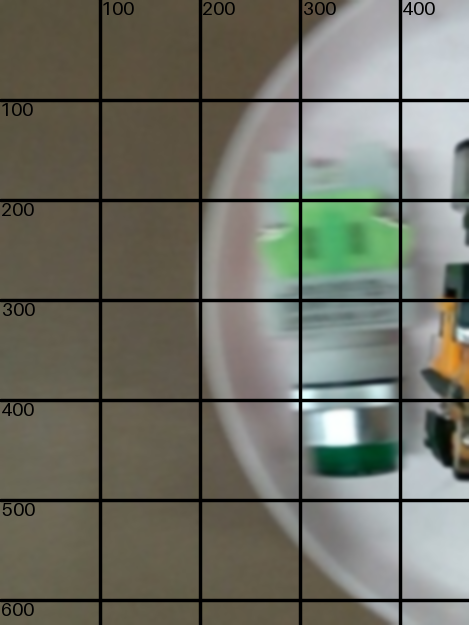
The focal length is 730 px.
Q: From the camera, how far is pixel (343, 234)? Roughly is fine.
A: 178 millimeters
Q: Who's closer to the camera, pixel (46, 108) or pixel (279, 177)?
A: pixel (279, 177)
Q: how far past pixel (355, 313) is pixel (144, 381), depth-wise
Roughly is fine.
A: 38 millimeters
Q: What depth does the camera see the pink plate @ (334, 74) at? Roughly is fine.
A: 201 millimeters
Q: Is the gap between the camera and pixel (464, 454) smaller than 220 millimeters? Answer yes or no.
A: yes
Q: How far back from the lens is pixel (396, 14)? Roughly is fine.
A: 197 millimeters
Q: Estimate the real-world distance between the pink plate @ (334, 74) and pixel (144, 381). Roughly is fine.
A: 103 millimeters
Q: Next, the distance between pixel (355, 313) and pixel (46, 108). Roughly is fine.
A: 119 millimeters
